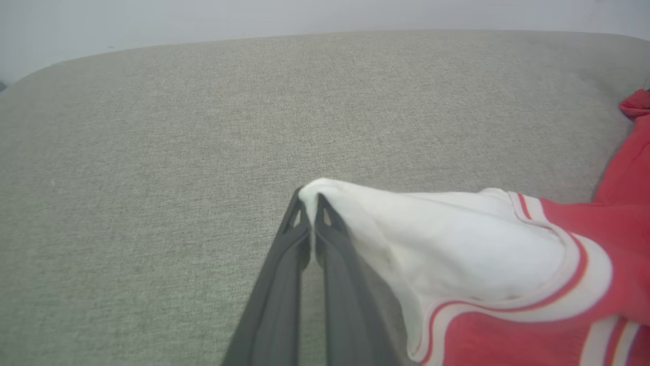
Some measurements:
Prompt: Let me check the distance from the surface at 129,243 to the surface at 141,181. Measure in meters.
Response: Straight line: 0.048 meters.

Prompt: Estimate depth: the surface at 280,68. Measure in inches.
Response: I'd estimate 10.8 inches.

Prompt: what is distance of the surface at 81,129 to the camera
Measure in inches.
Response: Approximately 8.4 inches.

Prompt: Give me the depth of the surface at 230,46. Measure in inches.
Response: 12.5 inches, roughly.

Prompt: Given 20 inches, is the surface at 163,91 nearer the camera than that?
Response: yes

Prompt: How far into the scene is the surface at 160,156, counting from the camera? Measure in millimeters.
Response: Looks like 189 millimeters.

